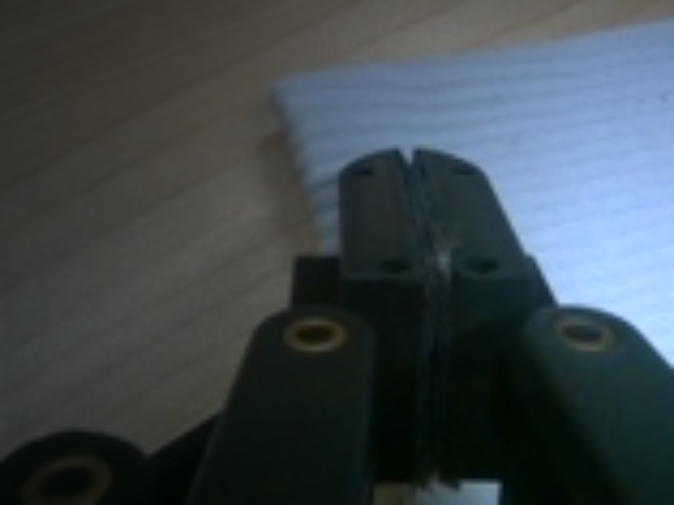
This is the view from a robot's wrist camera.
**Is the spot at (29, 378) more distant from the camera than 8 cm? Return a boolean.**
True

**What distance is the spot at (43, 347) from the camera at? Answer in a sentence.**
The z-distance from the camera to the spot at (43, 347) is 10.7 cm.

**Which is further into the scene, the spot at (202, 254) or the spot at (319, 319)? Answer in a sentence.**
Between the spot at (319, 319) and the spot at (202, 254), the one that lies farther from the camera is the spot at (202, 254).

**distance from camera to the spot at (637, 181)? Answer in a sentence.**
The spot at (637, 181) has a depth from the camera of 12.6 cm.

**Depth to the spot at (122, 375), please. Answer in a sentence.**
The spot at (122, 375) is at a depth of 10.7 cm.

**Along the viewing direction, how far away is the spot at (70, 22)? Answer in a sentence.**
The spot at (70, 22) lies at roughly 12.7 cm from the camera.

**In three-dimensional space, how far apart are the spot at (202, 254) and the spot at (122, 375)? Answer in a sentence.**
In the real scene, the spot at (202, 254) and the spot at (122, 375) are separated by 2.1 cm, point to point.

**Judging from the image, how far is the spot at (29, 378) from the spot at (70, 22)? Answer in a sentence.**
The distance of the spot at (29, 378) from the spot at (70, 22) is about 6.1 cm.

